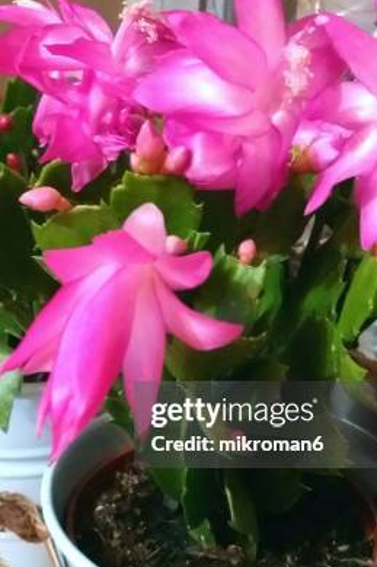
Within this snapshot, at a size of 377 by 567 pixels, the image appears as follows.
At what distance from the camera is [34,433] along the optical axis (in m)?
0.58

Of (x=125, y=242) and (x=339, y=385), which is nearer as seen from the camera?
(x=125, y=242)

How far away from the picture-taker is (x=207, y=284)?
372mm

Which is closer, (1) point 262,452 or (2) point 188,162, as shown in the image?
(2) point 188,162

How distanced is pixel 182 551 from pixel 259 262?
0.18m

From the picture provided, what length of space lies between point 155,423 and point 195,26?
0.64ft

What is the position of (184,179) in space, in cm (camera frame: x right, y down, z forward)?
(0, -4, 36)

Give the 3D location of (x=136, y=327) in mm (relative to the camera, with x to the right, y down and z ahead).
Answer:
(-17, 15, 301)

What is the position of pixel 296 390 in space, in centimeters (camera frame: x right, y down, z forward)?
(5, 5, 43)

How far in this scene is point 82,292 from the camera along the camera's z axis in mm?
300

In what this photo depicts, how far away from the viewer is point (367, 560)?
0.50 m

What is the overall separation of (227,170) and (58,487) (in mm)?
245

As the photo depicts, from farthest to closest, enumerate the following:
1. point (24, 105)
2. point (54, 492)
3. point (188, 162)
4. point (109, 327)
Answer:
point (24, 105), point (54, 492), point (188, 162), point (109, 327)

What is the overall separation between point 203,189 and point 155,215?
0.27 ft

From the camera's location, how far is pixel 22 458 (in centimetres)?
59

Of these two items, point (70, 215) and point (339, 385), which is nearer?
point (70, 215)

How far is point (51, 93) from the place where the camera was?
0.39 m

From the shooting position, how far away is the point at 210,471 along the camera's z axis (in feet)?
1.51

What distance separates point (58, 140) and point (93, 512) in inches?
9.6

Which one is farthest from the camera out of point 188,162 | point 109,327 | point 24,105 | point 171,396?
point 24,105

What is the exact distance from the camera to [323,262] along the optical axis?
0.45 m

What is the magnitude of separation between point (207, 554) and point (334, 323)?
151 millimetres

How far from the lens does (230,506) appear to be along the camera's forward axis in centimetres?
44
